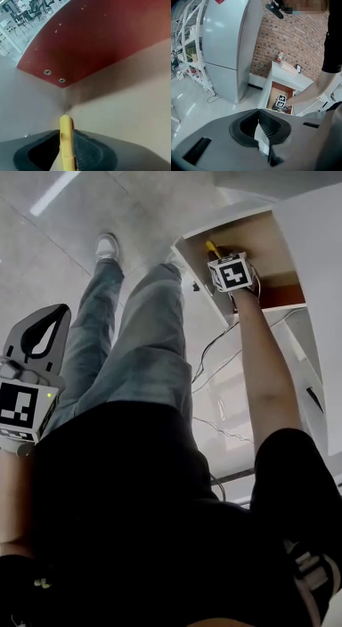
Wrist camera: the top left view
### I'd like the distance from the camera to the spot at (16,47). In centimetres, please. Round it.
Somewhere near 94 centimetres.

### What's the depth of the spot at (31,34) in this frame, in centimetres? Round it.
About 156 centimetres from the camera.

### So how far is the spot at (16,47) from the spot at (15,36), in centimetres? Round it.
About 222 centimetres apart.

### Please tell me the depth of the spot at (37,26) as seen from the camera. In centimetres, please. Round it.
183 centimetres, roughly.

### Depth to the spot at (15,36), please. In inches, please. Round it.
The depth is 77 inches.

